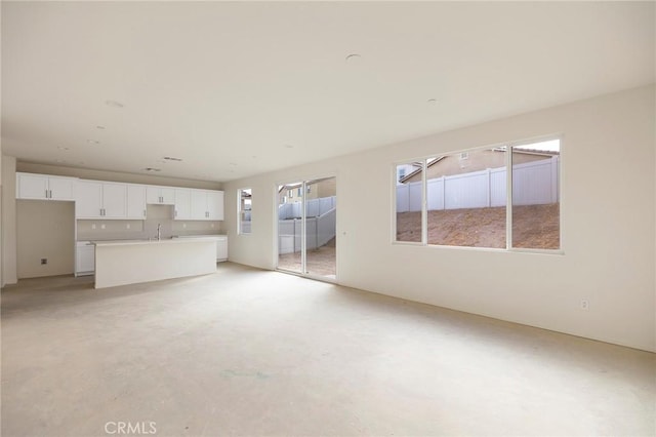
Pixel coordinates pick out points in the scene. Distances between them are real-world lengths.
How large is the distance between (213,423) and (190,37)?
2656 millimetres

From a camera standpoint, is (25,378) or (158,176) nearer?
(25,378)

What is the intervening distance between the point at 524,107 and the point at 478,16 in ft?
6.62

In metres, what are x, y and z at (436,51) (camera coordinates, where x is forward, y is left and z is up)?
(2.28, -0.86, 1.32)

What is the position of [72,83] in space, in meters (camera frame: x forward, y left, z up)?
(2.79, 2.48, 1.31)

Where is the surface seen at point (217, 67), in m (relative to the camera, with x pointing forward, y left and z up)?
(2.51, 0.96, 1.32)

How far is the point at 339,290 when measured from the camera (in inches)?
211

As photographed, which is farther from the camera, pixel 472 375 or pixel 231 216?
pixel 231 216

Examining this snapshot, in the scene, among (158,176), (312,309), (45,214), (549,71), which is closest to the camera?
(549,71)

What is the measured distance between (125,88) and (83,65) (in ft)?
1.42

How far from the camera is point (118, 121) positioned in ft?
12.6

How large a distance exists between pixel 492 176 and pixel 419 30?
8.96ft

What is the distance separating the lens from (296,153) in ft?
18.5

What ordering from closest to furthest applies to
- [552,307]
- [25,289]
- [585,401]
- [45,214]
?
1. [585,401]
2. [552,307]
3. [25,289]
4. [45,214]

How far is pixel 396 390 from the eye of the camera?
2229mm

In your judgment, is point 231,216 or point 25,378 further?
point 231,216

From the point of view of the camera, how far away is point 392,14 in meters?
1.87

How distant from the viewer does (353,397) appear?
7.01 feet

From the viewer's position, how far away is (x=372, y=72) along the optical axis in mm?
2594

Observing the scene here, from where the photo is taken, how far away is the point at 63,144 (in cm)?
494

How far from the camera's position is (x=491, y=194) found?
13.4ft

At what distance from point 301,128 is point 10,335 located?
167 inches

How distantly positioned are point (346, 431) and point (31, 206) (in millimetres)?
8493
